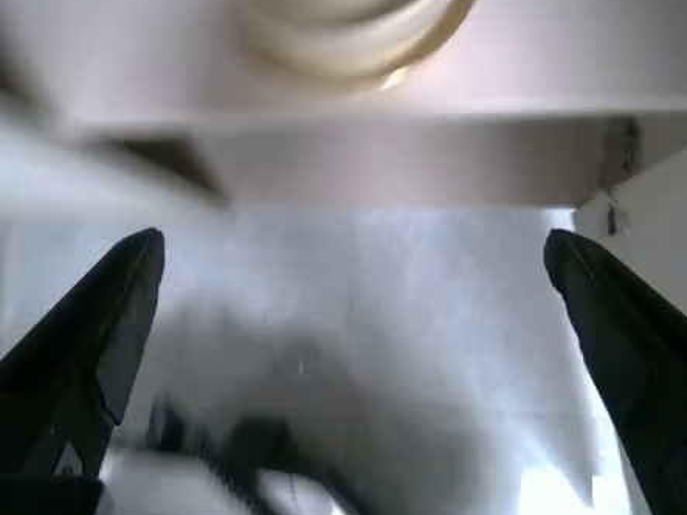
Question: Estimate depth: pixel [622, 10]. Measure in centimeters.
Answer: ~30.2 centimeters

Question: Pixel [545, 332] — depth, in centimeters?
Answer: ~66.7 centimeters

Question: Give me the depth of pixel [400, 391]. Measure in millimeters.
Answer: ~698 millimeters

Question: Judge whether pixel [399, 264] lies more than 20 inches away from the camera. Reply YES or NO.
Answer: YES

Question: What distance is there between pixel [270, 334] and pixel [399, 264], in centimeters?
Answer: ~20.9 centimeters

